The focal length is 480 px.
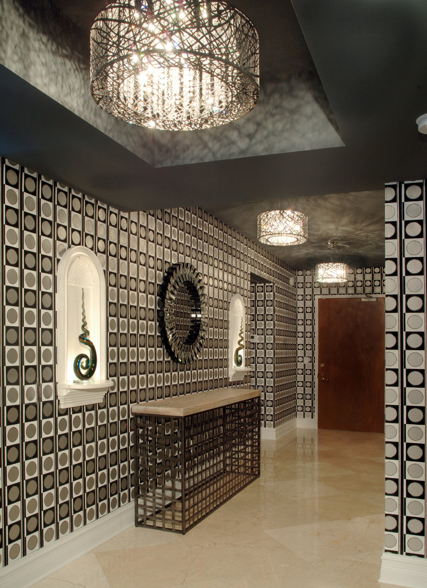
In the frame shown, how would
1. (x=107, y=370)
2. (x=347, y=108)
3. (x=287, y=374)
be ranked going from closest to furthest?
(x=347, y=108) < (x=107, y=370) < (x=287, y=374)

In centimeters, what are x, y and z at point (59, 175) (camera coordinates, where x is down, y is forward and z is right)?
(-77, 315, -100)

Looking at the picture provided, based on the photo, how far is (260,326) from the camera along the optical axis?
25.7ft

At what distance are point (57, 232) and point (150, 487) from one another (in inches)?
89.4

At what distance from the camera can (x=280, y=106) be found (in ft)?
9.46

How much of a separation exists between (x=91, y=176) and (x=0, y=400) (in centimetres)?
150

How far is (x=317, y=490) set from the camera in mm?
4965

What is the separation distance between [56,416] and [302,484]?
305 centimetres

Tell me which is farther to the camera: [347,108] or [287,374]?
[287,374]

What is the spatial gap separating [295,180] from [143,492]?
275cm

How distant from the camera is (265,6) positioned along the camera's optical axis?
2201mm

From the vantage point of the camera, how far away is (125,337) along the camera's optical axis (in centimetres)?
398

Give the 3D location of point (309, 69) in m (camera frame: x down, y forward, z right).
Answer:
(-1.27, 2.74, 0.55)

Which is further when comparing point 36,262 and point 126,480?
point 126,480

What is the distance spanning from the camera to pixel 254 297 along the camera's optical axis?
791 cm

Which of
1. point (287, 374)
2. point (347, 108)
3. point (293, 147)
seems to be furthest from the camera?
point (287, 374)

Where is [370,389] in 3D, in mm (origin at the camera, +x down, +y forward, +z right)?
(1676, 8508, 2773)

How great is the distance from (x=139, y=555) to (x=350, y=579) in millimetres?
1429

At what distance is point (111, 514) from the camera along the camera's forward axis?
3.70m

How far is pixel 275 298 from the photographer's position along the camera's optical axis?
7.84 m

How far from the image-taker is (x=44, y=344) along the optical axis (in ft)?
10.3

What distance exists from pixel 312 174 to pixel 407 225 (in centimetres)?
76
